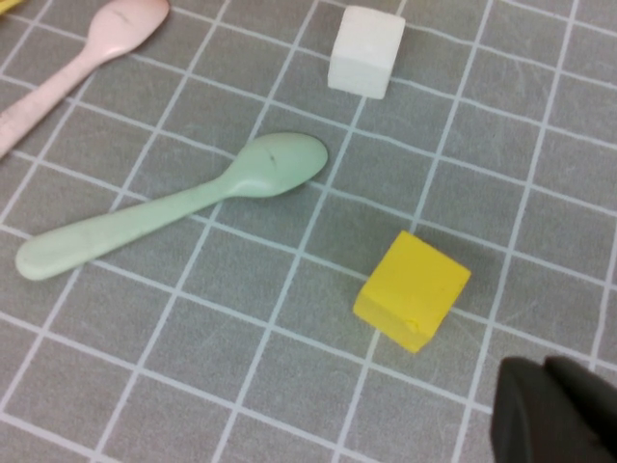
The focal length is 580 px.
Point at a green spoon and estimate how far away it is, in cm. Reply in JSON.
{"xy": [275, 163], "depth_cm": 29.2}
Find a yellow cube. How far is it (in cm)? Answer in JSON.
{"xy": [406, 299], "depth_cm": 24.6}
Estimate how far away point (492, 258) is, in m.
0.292
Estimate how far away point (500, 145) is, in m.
0.318
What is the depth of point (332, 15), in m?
0.348
